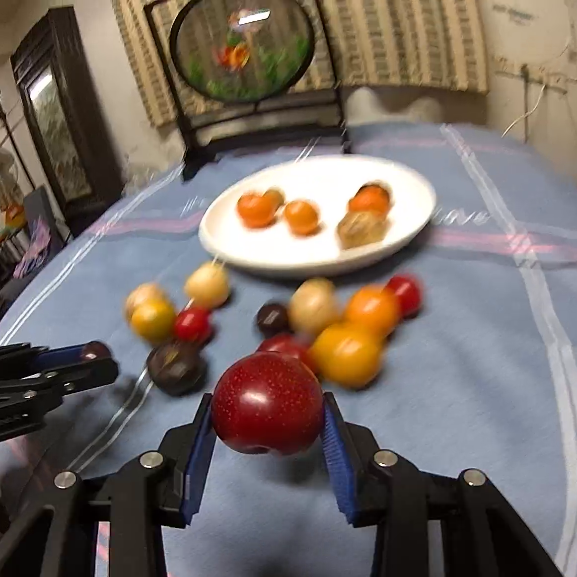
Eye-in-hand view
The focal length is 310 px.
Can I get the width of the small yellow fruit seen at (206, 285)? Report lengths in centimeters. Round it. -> approximately 4 cm
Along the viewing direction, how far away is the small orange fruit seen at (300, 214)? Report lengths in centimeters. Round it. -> approximately 28 cm
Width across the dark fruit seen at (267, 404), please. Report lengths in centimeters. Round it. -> approximately 4 cm
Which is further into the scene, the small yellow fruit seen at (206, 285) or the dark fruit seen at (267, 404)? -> the small yellow fruit
